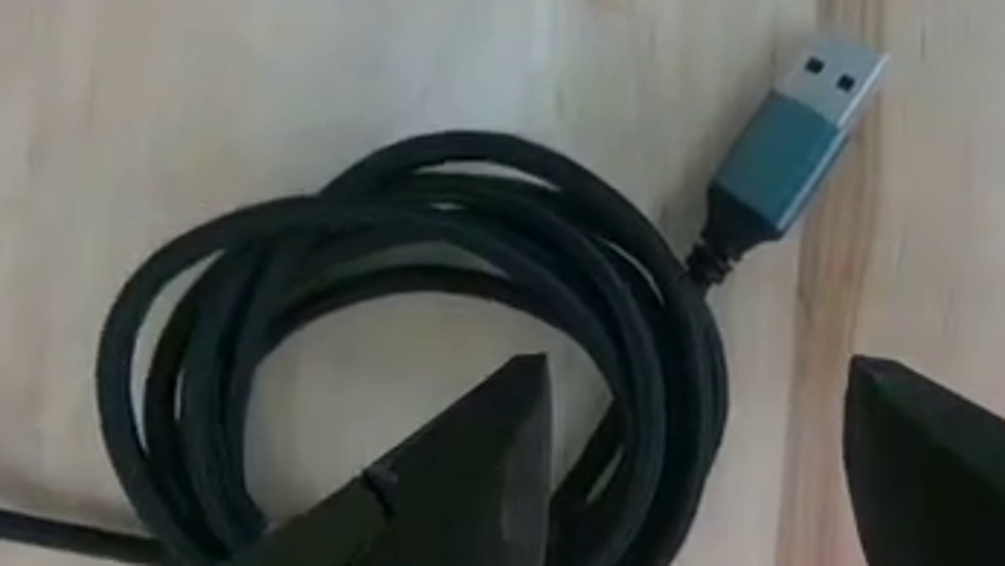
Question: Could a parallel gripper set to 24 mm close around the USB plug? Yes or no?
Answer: Yes

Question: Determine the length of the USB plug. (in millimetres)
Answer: Approximately 43 mm

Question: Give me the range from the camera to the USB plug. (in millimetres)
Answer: Approximately 140 mm

